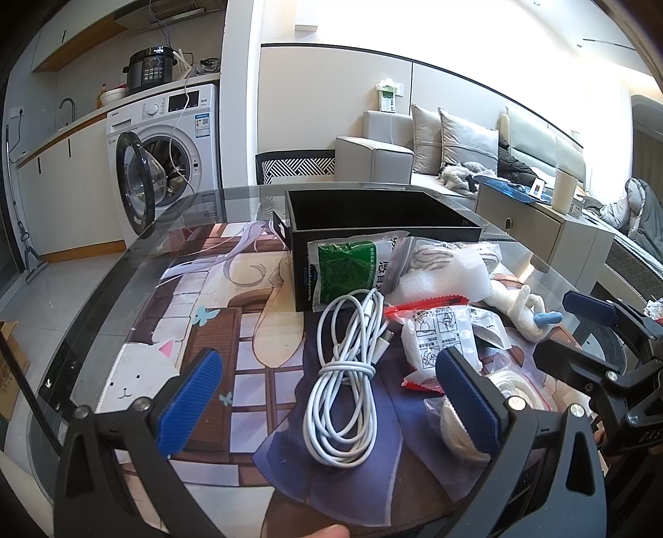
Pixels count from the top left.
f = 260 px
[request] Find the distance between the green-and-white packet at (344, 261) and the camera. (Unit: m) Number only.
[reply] 0.170
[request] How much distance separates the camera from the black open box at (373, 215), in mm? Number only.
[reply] 304
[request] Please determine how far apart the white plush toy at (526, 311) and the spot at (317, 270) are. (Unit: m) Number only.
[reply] 0.197
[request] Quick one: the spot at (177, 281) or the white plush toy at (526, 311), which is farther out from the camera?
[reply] spot at (177, 281)
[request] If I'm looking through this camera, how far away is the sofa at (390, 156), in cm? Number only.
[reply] 90.9
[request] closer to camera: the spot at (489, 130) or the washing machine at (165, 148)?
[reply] washing machine at (165, 148)
